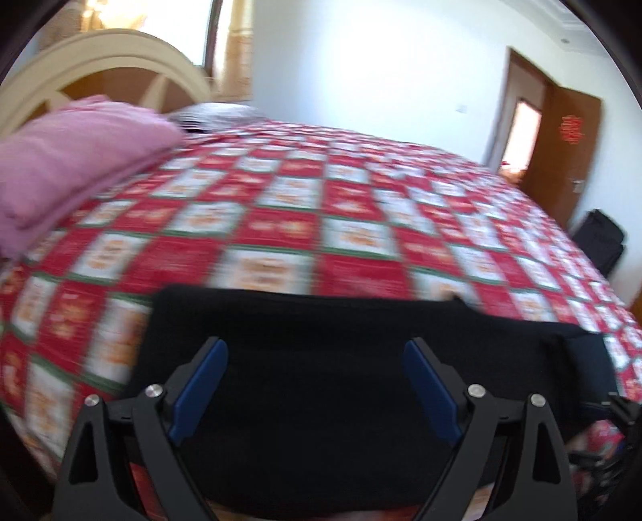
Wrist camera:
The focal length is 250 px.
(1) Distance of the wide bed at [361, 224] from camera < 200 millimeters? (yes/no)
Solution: No.
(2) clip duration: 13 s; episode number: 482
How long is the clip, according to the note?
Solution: The clip lasts 13 s.
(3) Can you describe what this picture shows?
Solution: A gripper with blue pads is held over a dark piece of fabric lying on a bed with a red and white patterned cover, with pink and striped pillows on the left and an open brown door in the background.
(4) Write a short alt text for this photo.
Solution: A gripper reaches toward dark cloth on a bed with a red patterned cover.
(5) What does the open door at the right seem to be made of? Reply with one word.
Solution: Wood
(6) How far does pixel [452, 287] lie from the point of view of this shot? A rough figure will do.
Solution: 250 millimeters.
